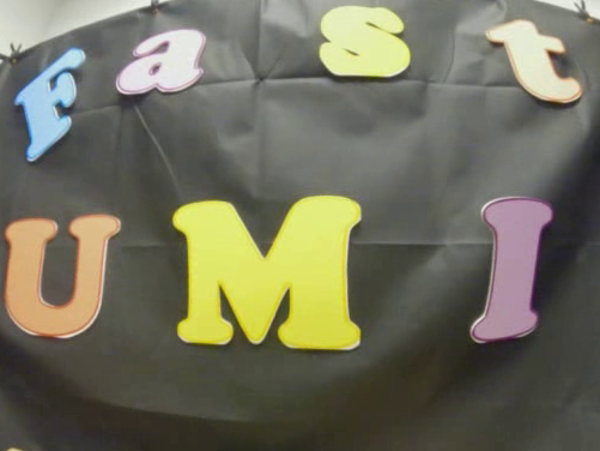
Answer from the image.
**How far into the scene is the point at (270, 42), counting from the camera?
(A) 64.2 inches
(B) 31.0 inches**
B

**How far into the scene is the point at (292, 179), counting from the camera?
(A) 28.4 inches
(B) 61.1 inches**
A

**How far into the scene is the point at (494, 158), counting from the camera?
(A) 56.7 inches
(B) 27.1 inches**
B

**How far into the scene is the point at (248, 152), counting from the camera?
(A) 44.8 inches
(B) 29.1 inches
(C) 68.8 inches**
B

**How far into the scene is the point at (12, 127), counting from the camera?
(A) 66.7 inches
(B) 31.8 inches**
B

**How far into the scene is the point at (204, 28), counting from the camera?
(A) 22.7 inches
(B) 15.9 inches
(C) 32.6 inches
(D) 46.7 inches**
C

